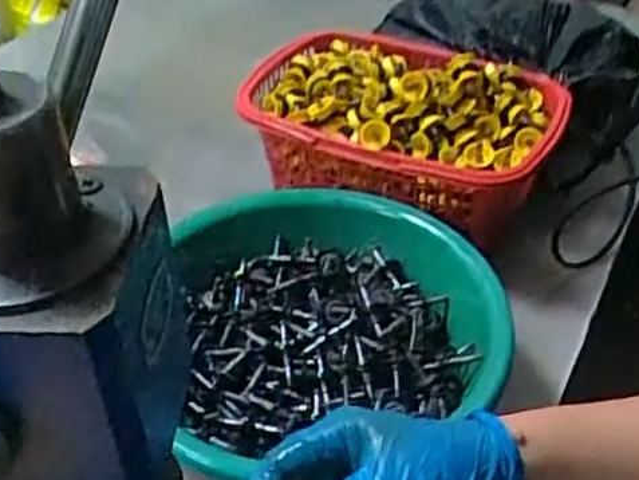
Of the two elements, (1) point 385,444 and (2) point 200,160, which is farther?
(2) point 200,160

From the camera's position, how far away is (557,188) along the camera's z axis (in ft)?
2.51

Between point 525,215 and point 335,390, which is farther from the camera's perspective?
point 525,215

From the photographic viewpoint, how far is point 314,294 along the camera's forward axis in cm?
62.2

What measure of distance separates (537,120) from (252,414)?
1.168 feet

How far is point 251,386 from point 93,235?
0.38m

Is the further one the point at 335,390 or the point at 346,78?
the point at 346,78

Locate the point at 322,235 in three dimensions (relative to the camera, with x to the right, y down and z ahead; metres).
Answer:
(0.002, -0.004, 0.656)

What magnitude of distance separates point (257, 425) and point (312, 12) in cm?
73.1

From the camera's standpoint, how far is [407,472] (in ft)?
1.27

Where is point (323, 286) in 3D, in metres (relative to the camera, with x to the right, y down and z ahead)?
(0.003, 0.036, 0.646)

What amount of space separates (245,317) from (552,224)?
31.9 centimetres

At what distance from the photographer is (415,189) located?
2.228 feet

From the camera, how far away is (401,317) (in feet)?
1.94

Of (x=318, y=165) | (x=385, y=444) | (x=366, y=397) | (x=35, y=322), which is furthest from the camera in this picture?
(x=318, y=165)

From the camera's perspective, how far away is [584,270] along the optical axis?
73.4 centimetres

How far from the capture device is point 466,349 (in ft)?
1.91

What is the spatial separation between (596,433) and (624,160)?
1.493ft

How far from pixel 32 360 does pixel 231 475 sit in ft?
0.96

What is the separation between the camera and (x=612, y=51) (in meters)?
0.79

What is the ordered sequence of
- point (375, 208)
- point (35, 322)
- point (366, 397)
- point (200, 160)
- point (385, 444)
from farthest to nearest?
point (200, 160) → point (375, 208) → point (366, 397) → point (385, 444) → point (35, 322)

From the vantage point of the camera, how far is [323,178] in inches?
28.78

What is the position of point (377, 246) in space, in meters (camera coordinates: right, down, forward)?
(0.045, 0.005, 0.649)
